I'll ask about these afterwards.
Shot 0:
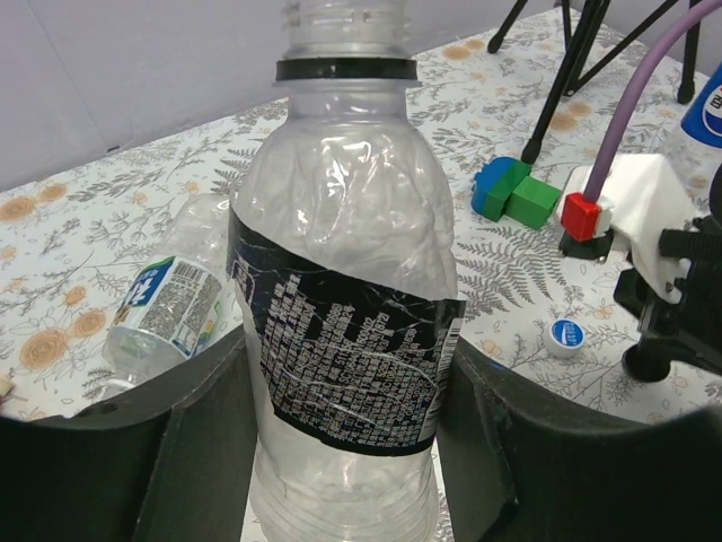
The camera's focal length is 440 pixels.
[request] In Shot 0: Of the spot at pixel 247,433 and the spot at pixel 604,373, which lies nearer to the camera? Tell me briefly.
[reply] The spot at pixel 247,433 is nearer.
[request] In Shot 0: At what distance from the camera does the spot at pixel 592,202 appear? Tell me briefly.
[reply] The depth is 0.219m.
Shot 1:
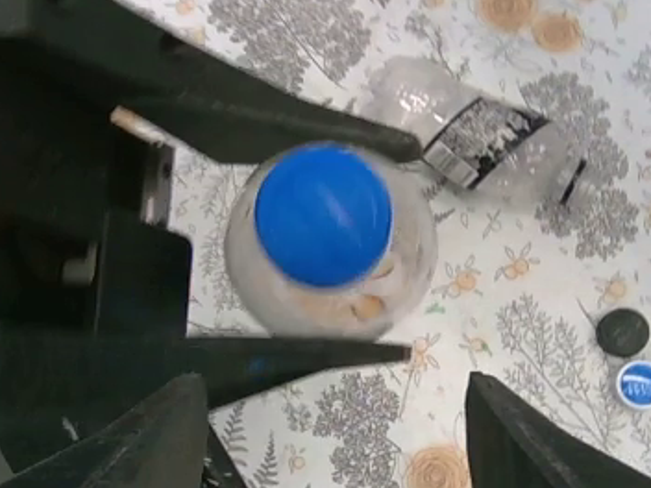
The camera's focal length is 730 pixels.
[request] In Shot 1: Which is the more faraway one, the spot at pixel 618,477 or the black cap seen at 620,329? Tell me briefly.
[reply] The black cap seen at 620,329 sits farther back.
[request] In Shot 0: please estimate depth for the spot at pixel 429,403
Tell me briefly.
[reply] 0.107m from the camera.
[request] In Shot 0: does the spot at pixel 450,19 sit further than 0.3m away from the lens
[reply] yes
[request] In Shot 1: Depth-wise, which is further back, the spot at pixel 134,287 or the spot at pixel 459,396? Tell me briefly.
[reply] The spot at pixel 459,396, I'd say.
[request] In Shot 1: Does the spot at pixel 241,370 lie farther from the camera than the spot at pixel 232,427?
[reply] no
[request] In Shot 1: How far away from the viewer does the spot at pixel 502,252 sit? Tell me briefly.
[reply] 0.474m or so.
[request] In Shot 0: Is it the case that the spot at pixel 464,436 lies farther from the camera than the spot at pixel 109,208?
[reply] no
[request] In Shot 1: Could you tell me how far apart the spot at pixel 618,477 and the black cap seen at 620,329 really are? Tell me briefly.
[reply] Somewhere around 0.374m.
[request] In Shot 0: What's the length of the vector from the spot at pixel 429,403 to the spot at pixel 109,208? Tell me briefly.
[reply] I get 0.486m.
